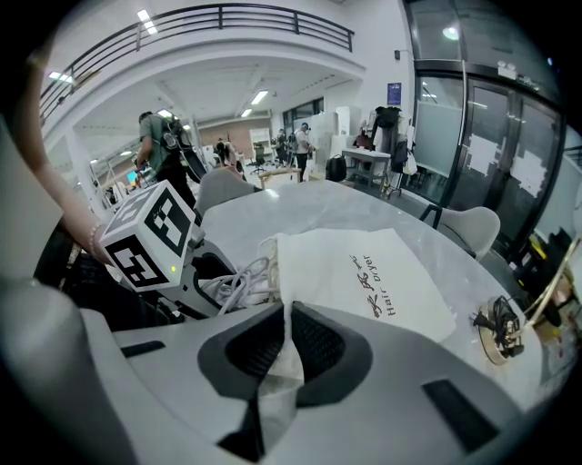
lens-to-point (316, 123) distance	9.7ft
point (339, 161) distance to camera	6.2ft
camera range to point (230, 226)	1.3ft
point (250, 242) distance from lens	1.1ft
